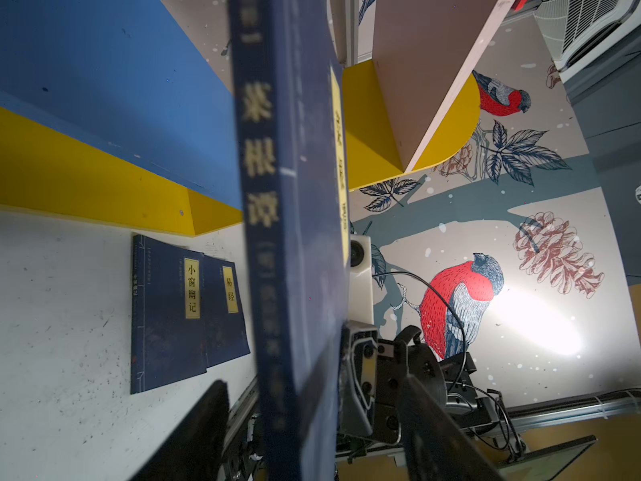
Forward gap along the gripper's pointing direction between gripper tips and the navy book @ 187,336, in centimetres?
24.1 centimetres.
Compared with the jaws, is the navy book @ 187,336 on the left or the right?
Left.
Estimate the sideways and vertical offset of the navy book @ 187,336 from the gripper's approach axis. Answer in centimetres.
Left: 18.5 centimetres, down: 22.3 centimetres.
